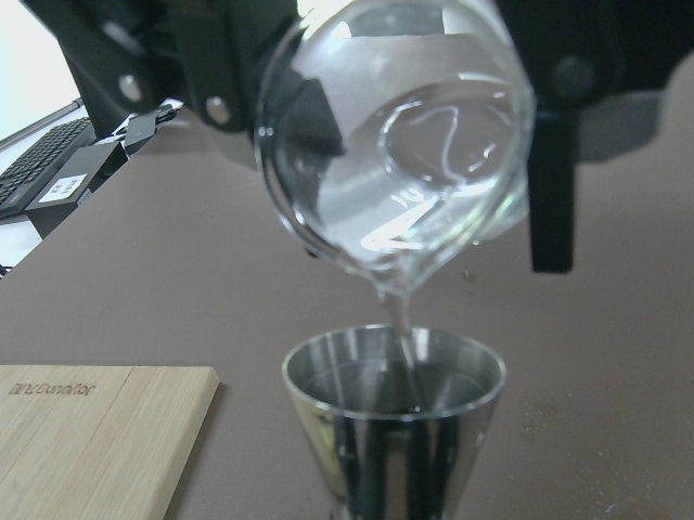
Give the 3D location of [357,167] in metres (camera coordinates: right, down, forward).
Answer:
(0.002, -0.022, 0.114)

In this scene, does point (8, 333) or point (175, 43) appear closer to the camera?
point (175, 43)

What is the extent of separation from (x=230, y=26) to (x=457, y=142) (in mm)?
49

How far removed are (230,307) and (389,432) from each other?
37.2 cm

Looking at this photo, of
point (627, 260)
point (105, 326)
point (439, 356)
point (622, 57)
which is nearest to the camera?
point (622, 57)

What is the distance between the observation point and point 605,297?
1.254 feet

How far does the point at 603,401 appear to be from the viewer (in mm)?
312

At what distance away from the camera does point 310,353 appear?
0.118 meters

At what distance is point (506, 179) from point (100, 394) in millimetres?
351

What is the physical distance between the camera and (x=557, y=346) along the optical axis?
0.353 meters

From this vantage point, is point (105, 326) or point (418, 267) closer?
point (418, 267)

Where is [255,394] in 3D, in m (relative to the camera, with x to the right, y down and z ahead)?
(-0.066, 0.094, 0.358)

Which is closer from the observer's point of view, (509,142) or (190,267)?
(509,142)

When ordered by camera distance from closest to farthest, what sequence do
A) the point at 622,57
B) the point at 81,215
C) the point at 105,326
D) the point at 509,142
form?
the point at 622,57, the point at 509,142, the point at 105,326, the point at 81,215

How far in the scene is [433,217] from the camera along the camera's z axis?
107 mm

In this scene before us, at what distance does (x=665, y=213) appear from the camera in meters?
0.452

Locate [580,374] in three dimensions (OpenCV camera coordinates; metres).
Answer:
(0.153, 0.073, 0.331)

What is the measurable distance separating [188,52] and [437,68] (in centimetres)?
4.9

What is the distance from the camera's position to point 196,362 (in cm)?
39.3

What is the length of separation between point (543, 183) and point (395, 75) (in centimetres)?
3.9

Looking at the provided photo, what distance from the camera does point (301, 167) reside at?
11.2cm

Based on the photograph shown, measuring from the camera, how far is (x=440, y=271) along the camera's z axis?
43.6cm

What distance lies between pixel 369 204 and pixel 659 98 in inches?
2.28
